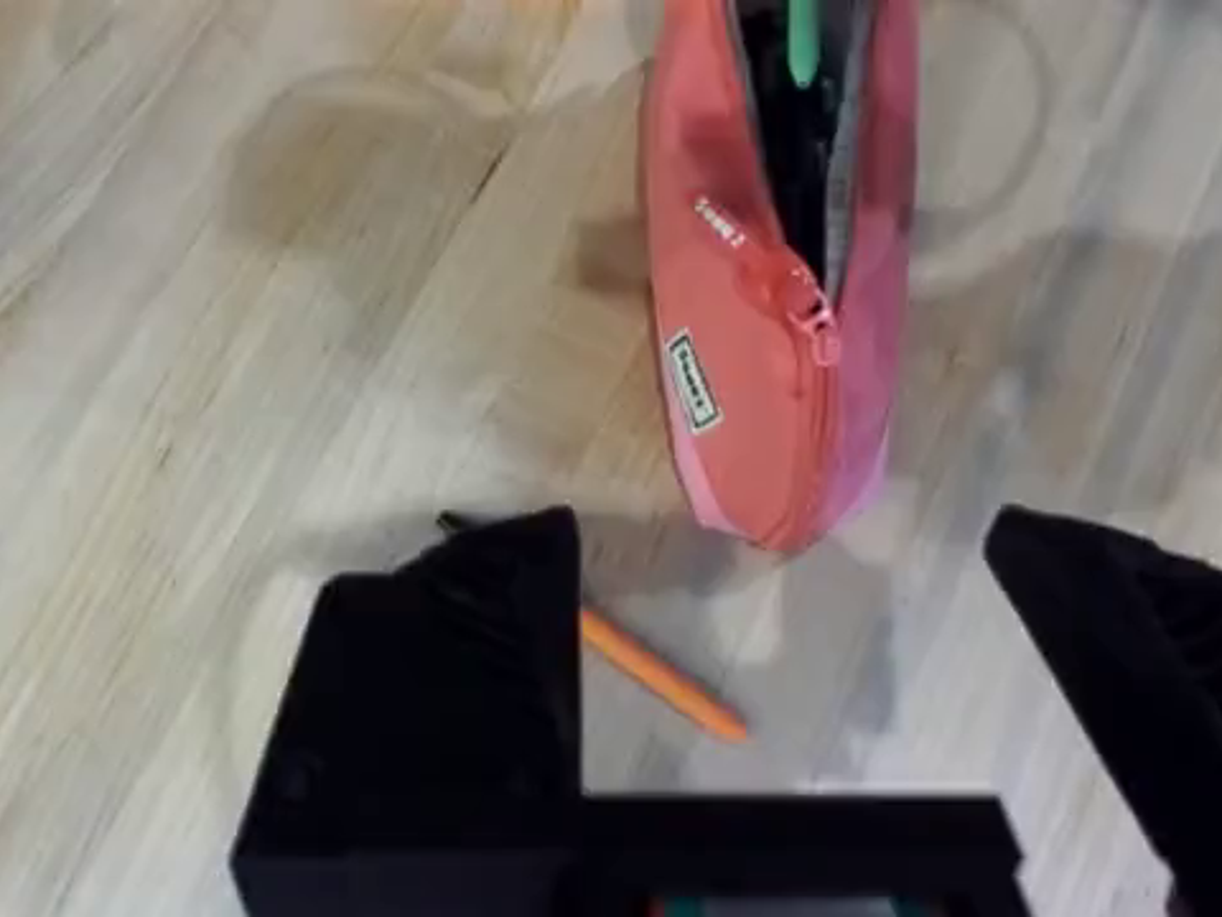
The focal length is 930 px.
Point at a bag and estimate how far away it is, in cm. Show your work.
Location: (767, 207)
Opposite edges: (653, 275), (905, 275)
Size in the image = 905 - 653 = 252 px
Physical size ~ 8.9 cm
Distance from the camera = focal length * physical size / size in the image = 930 * 8.9 / 252 = 32.8 cm
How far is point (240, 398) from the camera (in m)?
0.374
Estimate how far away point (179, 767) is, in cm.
35.0
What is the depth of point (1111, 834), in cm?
36.6
